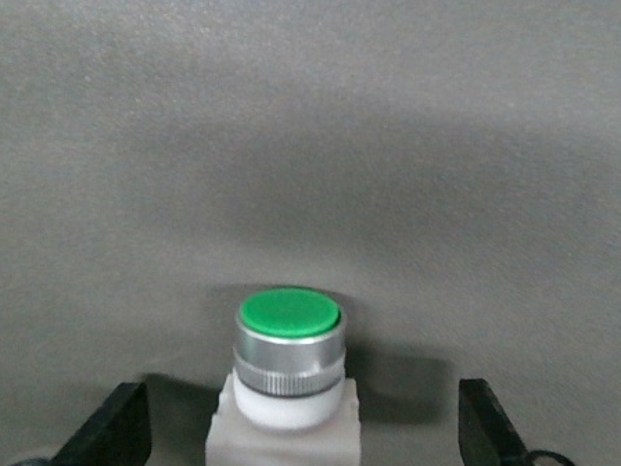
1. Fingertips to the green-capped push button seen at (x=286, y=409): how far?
About 4.3 cm
